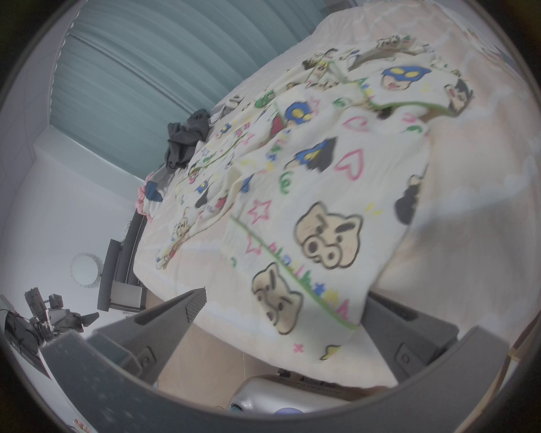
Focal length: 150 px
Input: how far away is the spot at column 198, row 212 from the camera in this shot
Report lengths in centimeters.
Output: I'd say 23.3 cm.
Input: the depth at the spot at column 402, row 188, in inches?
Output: The camera is 2.7 in from the spot at column 402, row 188.
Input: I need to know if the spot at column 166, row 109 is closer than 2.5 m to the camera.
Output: yes
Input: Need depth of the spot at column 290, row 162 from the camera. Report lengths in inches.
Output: Close to 5.3 in.
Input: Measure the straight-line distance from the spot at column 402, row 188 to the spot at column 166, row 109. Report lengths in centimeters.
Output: Around 196.3 cm, point to point.
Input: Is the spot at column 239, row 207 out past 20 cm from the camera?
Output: no
